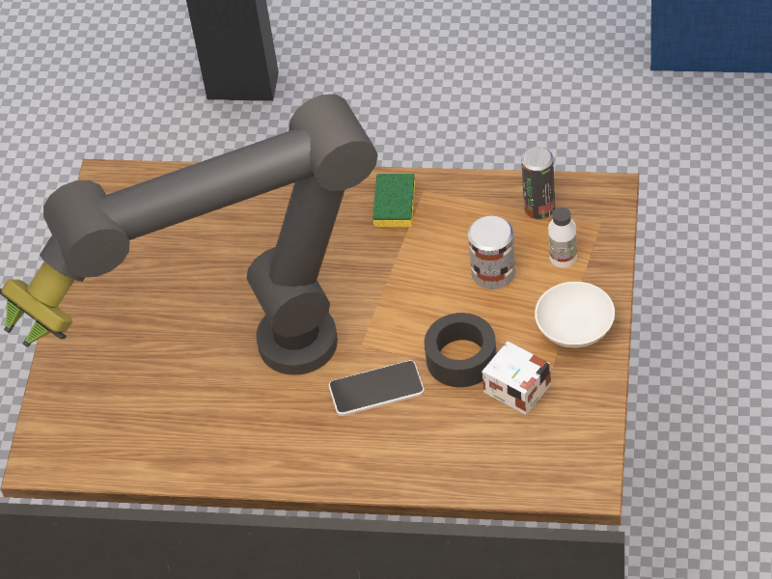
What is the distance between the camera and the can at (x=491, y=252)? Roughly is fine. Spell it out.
Three hundred seventy-three centimetres.
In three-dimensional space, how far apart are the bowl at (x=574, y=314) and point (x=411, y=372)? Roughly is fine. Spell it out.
Twenty-nine centimetres.
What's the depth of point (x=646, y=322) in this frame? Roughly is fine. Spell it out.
Four hundred sixty-seven centimetres.
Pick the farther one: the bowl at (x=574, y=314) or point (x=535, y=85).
Point (x=535, y=85).
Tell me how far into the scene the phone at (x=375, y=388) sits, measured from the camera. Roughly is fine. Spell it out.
Three hundred sixty-nine centimetres.
